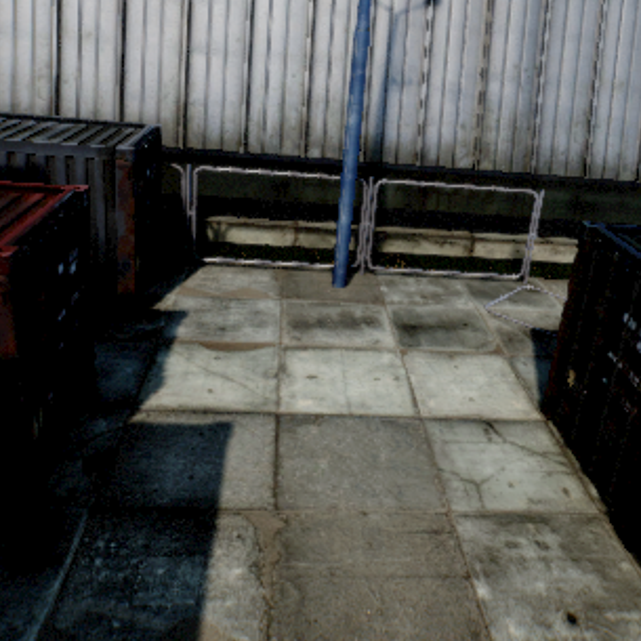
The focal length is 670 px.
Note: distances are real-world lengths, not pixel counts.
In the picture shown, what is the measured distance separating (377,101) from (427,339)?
22.4 ft

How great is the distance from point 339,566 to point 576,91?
13.7 metres

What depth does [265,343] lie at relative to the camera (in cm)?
1159

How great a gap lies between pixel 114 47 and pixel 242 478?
11462 millimetres

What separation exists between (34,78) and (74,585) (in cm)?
1255

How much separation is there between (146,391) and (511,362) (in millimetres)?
6036

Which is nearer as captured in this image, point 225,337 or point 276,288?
point 225,337

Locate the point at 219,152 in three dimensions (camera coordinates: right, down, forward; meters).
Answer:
(-2.36, -4.03, 15.79)

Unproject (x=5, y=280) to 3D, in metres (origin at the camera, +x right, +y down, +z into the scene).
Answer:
(-2.89, -0.40, 6.37)

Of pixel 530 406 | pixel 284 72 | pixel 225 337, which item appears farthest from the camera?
pixel 284 72

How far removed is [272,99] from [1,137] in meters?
6.54

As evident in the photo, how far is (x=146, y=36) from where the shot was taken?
15.4 metres

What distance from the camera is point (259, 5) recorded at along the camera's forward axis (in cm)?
1533

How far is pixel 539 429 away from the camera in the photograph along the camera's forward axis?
975cm

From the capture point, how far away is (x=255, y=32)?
1546 cm

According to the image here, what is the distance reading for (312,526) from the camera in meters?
7.74

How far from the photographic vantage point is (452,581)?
715 centimetres

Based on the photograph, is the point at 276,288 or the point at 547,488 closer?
the point at 547,488

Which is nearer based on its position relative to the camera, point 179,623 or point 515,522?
point 179,623

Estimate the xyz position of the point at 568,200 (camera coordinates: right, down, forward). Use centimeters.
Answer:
(644, -314, 1685)

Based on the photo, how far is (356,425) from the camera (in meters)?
9.56

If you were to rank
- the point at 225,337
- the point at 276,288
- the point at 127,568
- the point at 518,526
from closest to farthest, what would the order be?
1. the point at 127,568
2. the point at 518,526
3. the point at 225,337
4. the point at 276,288

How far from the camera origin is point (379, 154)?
53.2 ft
